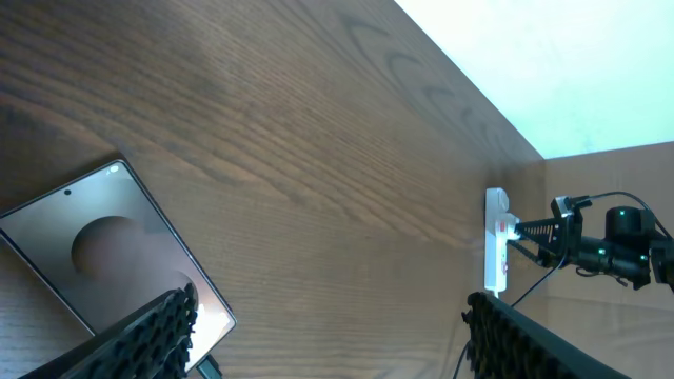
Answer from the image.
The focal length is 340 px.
<question>Is the gap between the camera and the spot at column 514, row 35 smaller than 30 centimeters?
(1) Yes
(2) No</question>
<answer>2</answer>
<question>What is the distance between the spot at column 569, row 202 and the spot at column 514, row 35, measured point to point?
(1) 31.5 centimeters
(2) 18.2 centimeters</question>
<answer>1</answer>
<question>As seen in the photo, which lies farther from the camera: the spot at column 569, row 202 or the spot at column 195, row 174?
(1) the spot at column 569, row 202
(2) the spot at column 195, row 174</question>
<answer>1</answer>
<question>What depth would a depth sensor at the camera report for the spot at column 86, row 277?
(1) 14.8 centimeters
(2) 22.1 centimeters</question>
<answer>2</answer>
<question>Tell me the distance from the camera to the spot at column 265, row 117.
(1) 34.2 centimeters
(2) 120.9 centimeters
(3) 18.2 centimeters
(4) 64.3 centimeters</question>
<answer>1</answer>
<question>how far away is the spot at column 309, row 271 from the camera in this shot
(1) 73.0 centimeters
(2) 36.5 centimeters</question>
<answer>2</answer>
<question>How far back from the lens is the spot at column 510, row 295?
(1) 151.3 centimeters
(2) 77.8 centimeters</question>
<answer>2</answer>
<question>Distance between the spot at column 265, row 117 and the spot at column 510, row 295 please
(1) 141.8 centimeters
(2) 70.9 centimeters</question>
<answer>2</answer>
